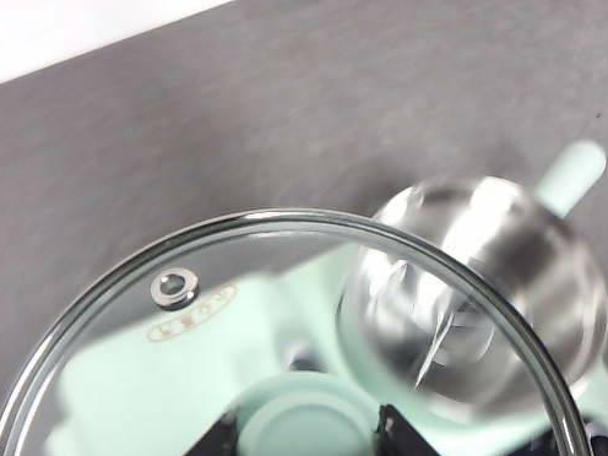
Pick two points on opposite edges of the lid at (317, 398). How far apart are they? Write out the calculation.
Actual size ≈ 15.3 cm
Endpoints: (10, 398), (570, 398)
Size in the image = 570 - 10 = 560 px
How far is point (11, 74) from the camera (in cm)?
53.1
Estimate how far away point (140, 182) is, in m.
0.505
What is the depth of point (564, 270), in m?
0.353
